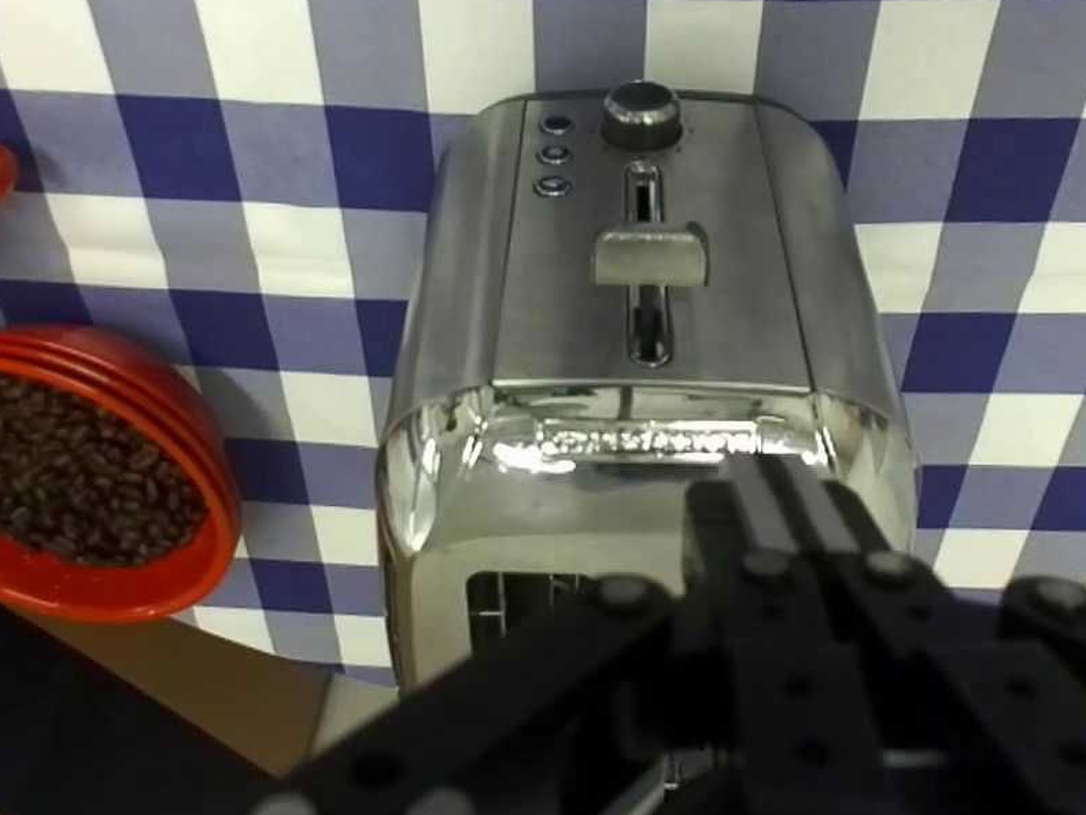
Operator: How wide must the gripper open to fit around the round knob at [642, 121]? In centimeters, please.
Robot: 2.4 cm.
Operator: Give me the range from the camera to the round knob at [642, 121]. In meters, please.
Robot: 0.320 m.
